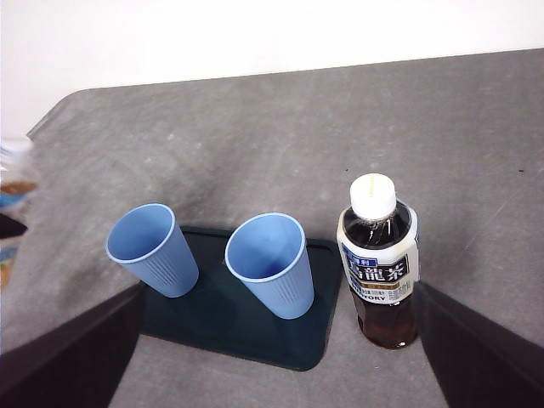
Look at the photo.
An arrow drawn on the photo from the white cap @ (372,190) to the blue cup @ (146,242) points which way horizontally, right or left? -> Left.
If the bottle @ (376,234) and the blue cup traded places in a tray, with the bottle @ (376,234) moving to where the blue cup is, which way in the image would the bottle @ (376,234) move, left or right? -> Left.
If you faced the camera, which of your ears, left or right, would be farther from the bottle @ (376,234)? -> Right.
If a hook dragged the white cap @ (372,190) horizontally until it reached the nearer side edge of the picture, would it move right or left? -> Right.
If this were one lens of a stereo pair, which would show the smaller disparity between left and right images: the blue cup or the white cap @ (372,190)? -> The blue cup.
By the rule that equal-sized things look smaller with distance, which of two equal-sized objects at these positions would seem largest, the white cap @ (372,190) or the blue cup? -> The white cap.
